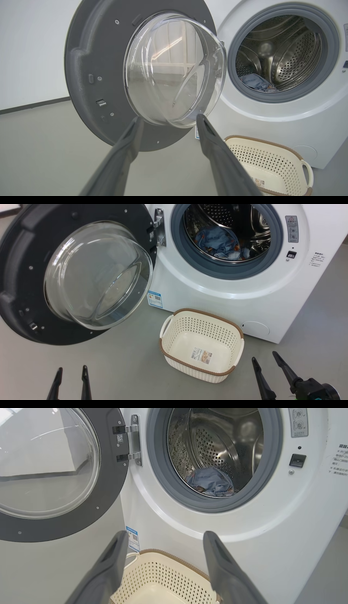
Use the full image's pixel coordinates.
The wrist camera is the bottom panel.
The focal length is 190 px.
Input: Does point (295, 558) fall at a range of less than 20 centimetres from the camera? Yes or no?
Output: no
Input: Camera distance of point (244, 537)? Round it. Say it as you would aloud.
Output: forty-four centimetres
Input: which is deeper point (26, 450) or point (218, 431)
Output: point (218, 431)
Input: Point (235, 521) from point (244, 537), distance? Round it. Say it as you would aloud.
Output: four centimetres
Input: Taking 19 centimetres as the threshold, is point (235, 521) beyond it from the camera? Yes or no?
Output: yes
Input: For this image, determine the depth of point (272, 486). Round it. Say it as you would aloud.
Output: thirty-eight centimetres
